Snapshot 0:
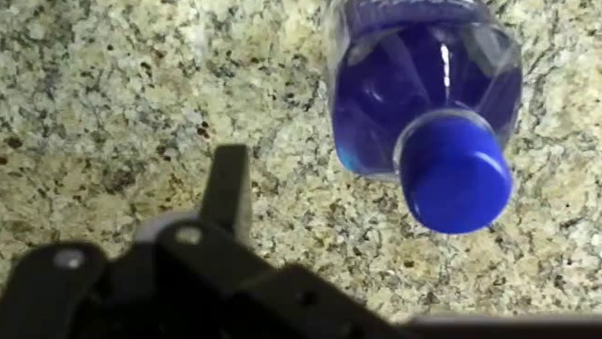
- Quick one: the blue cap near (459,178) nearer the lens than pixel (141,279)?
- nope
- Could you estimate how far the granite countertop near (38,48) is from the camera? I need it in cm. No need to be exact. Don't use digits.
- thirty-five centimetres
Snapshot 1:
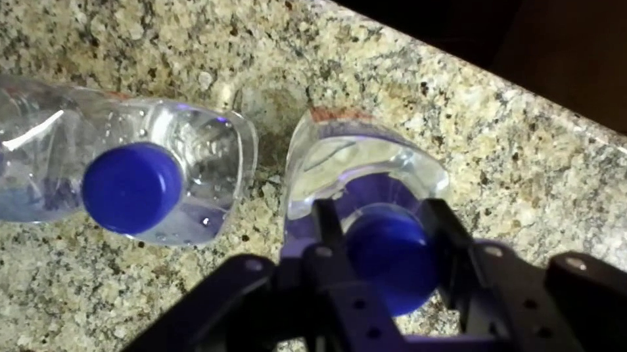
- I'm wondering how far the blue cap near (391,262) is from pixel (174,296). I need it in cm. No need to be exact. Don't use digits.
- twenty-four centimetres
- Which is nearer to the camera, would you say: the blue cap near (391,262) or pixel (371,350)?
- pixel (371,350)
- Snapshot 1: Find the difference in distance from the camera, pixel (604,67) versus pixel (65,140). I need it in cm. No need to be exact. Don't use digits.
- forty-six centimetres
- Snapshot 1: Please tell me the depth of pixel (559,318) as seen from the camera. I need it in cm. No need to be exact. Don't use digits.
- nine centimetres
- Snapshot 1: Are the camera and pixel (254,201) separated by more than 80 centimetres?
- nope
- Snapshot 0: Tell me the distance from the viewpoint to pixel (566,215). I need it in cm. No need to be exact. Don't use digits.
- forty-two centimetres
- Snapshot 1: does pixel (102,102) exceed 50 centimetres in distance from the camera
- nope
